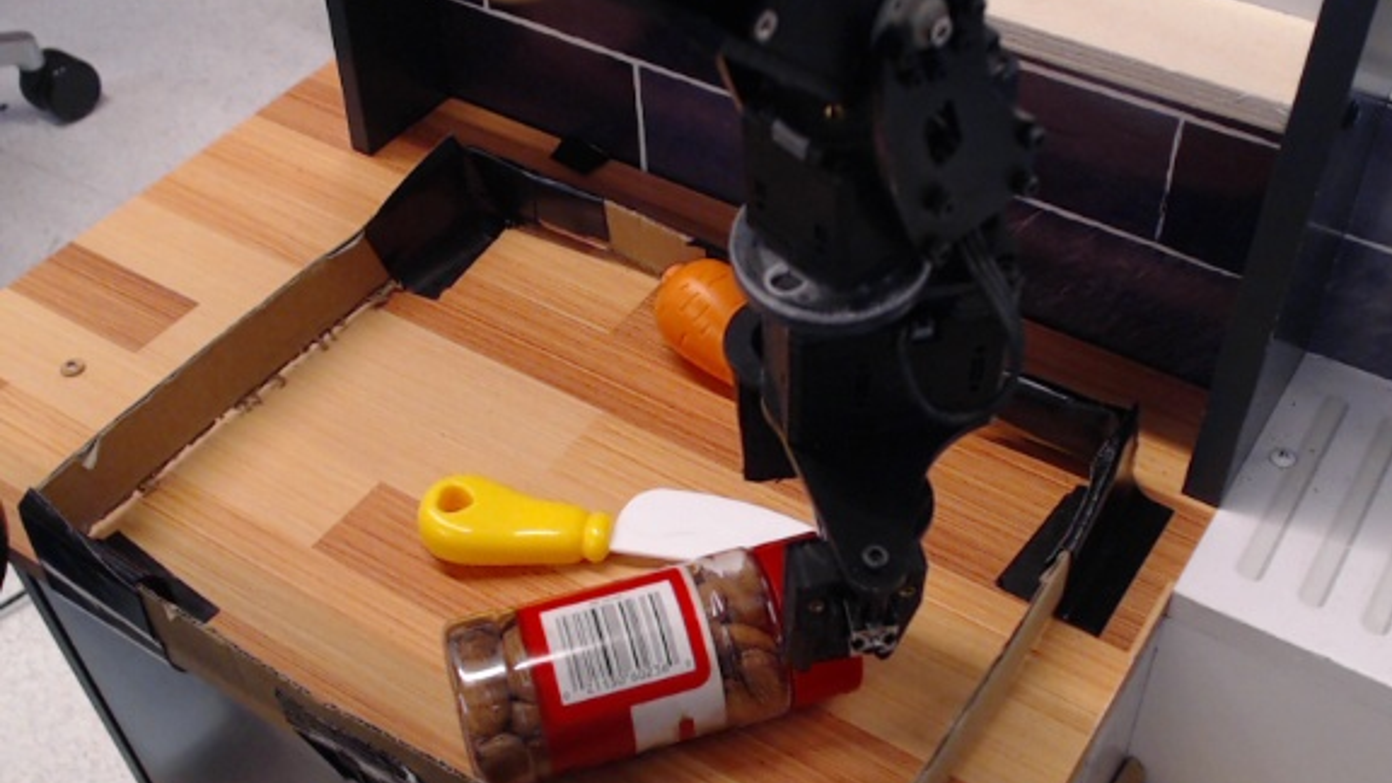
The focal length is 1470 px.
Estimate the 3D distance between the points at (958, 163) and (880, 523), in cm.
8.0
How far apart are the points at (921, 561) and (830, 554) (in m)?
0.019
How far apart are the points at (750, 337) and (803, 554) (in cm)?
6.3
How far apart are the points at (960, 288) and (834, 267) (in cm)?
2.7
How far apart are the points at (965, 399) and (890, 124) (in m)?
0.089
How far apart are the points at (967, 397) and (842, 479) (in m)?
0.032
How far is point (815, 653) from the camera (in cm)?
33.3
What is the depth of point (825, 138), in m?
0.253
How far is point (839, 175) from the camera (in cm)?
25.0
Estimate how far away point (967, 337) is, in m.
0.292
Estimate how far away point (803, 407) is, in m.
0.300
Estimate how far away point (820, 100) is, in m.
0.259
